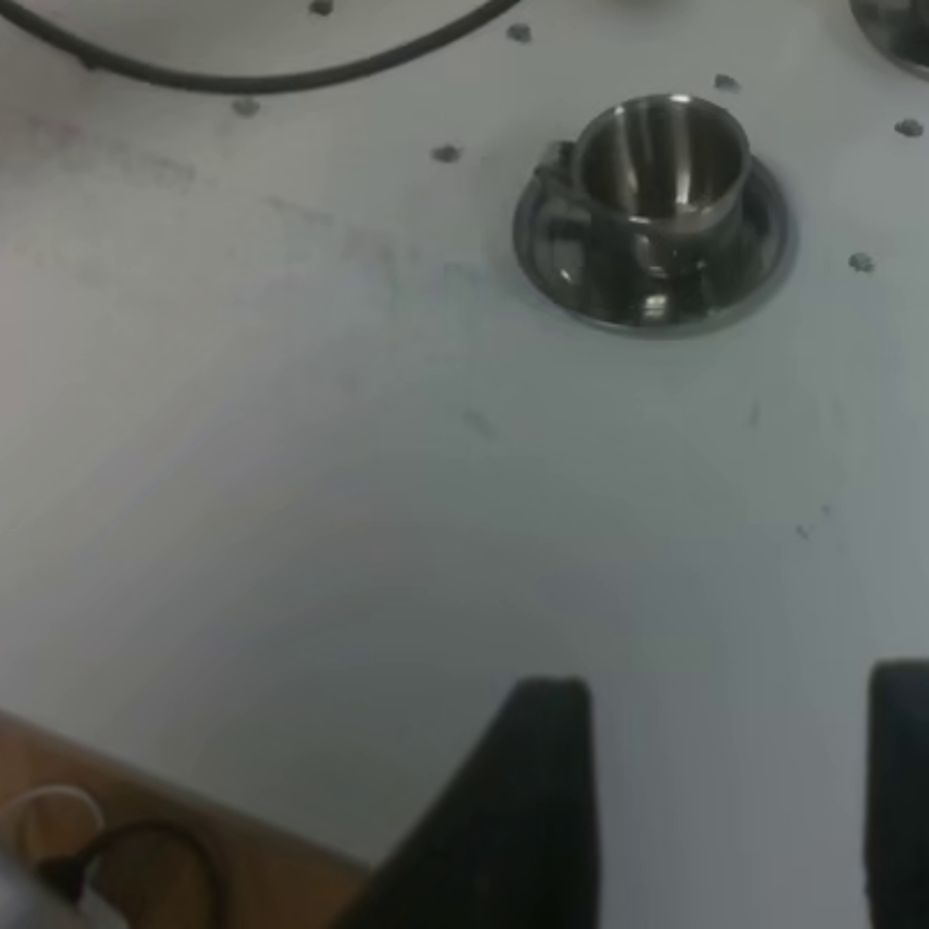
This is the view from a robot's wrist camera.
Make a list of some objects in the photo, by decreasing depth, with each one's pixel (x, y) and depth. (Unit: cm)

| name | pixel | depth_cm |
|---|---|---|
| stainless steel cup | [670, 173] | 46.4 |
| stainless steel saucer | [569, 254] | 46.3 |

